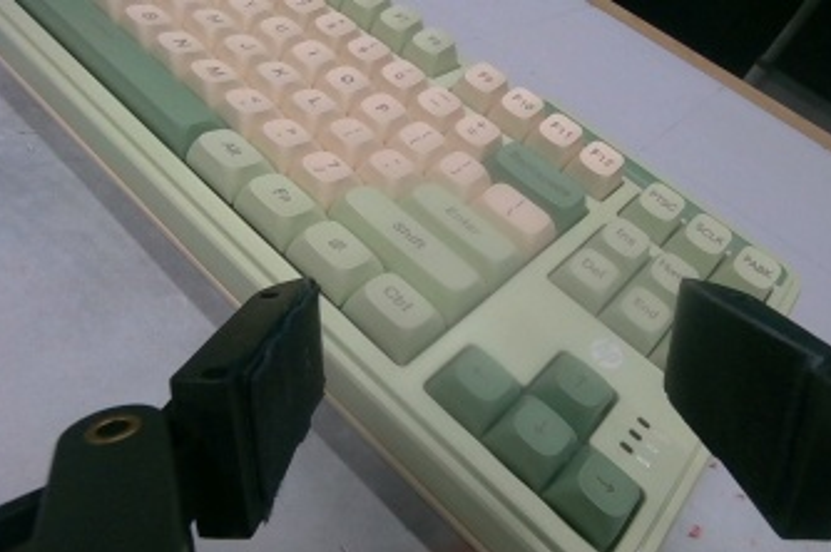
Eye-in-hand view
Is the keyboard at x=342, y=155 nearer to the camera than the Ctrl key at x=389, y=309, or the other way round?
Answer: the Ctrl key
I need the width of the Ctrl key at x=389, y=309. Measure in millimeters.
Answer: 23 mm
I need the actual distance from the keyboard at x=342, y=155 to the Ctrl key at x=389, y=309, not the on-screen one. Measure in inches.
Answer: 2.5 in
